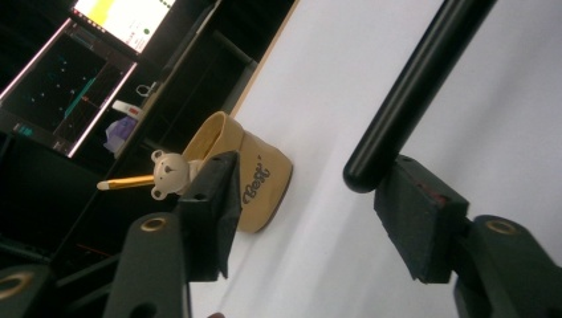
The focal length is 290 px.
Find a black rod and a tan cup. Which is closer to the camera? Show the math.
Black rod: at (461, 13), depth ≈ 7.4 cm
Tan cup: at (222, 135), depth ≈ 21.6 cm
Depths: 7.4 < 21.6
Closer: black rod
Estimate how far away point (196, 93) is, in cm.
169.4
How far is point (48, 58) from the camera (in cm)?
133.4
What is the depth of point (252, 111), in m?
0.410
